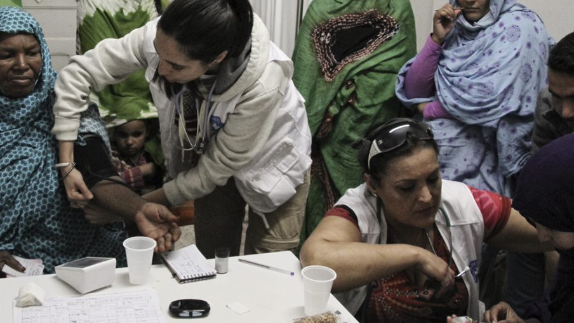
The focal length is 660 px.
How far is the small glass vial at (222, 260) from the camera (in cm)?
168.8
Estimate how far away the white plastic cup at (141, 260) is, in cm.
161.4
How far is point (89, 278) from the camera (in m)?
1.580
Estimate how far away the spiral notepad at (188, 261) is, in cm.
171.1
